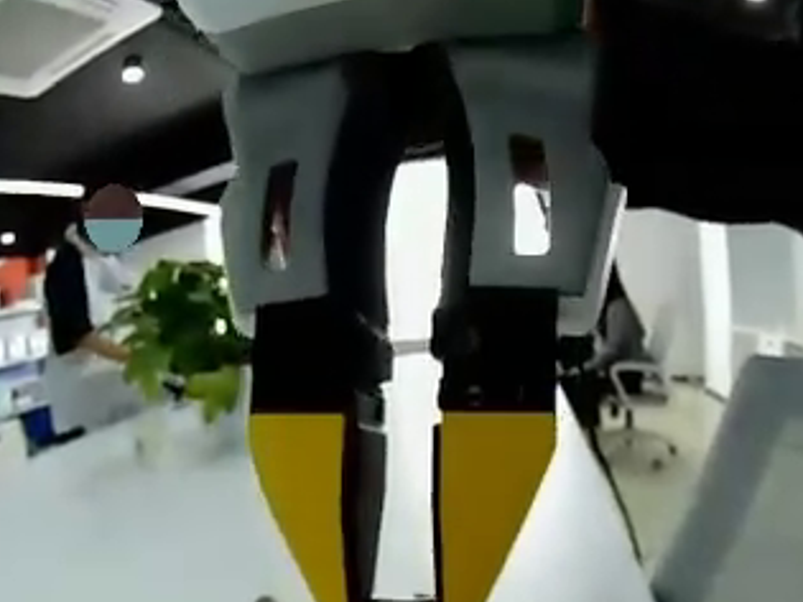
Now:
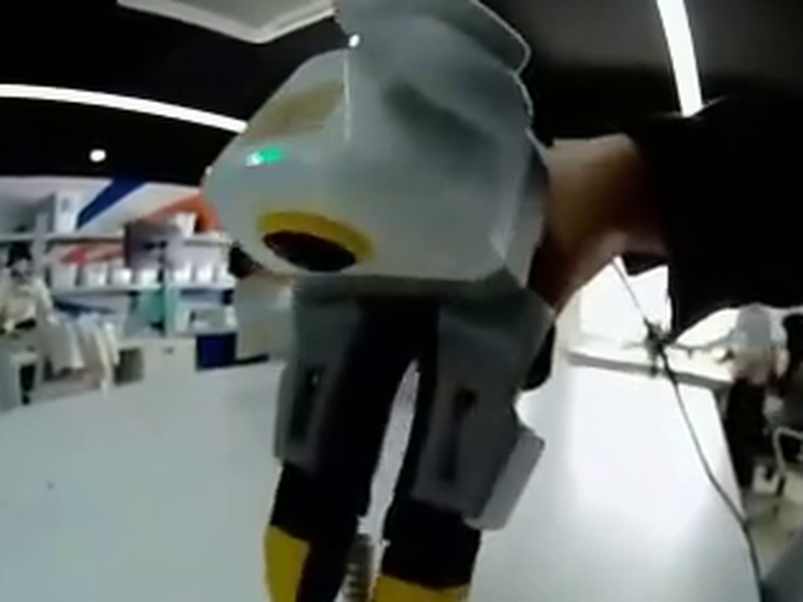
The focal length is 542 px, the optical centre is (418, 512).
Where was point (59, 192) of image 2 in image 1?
out of view
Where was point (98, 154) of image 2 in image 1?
out of view
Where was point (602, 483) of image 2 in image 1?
hidden
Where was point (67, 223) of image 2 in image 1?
out of view
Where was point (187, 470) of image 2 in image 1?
out of view
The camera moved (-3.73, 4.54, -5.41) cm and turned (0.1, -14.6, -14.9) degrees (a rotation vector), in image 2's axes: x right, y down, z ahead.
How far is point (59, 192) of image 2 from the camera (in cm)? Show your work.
Same point in image 1: out of view, so can't triangulate
Estimated depth ≈ 340.9 cm
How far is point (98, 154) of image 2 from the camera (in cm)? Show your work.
Same point in image 1: out of view, so can't triangulate
Estimated depth ≈ 340.3 cm
